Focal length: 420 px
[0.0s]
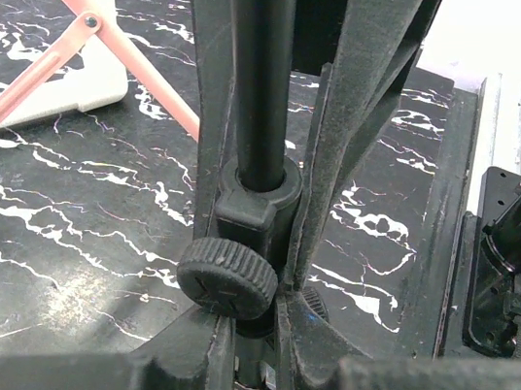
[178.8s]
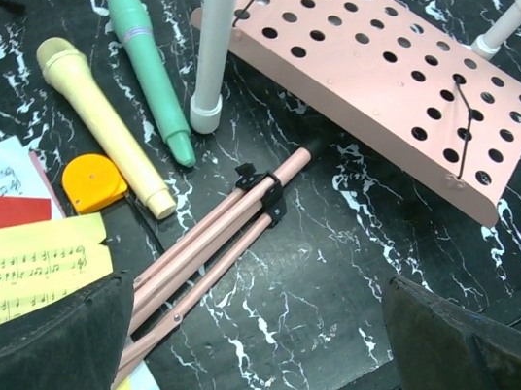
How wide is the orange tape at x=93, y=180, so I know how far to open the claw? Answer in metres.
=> About 0.058 meters.
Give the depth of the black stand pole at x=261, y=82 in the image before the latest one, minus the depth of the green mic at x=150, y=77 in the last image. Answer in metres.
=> -0.401 meters.
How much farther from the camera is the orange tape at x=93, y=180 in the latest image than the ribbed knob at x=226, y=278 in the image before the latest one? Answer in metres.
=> 0.345 meters.
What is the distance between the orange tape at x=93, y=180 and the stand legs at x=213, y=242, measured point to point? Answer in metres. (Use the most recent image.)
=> About 0.140 meters.
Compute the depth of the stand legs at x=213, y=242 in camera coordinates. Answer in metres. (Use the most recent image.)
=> About 0.419 meters.
